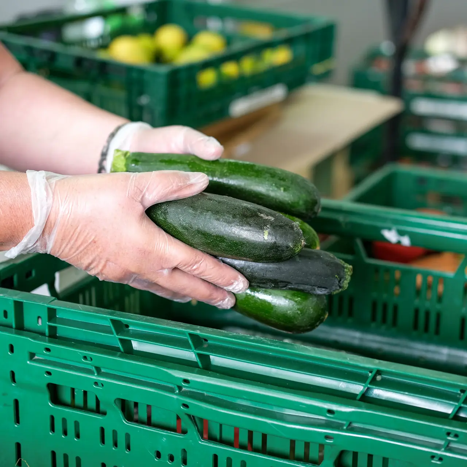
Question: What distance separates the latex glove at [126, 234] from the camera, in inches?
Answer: ~30.8 in

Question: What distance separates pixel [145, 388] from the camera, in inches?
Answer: ~29.4 in

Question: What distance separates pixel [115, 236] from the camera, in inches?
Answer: ~30.9 in

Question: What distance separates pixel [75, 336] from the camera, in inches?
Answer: ~30.6 in

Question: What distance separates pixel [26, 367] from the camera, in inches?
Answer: ~30.6 in

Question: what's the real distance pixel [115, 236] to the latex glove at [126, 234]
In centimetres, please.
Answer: ~1.0 cm

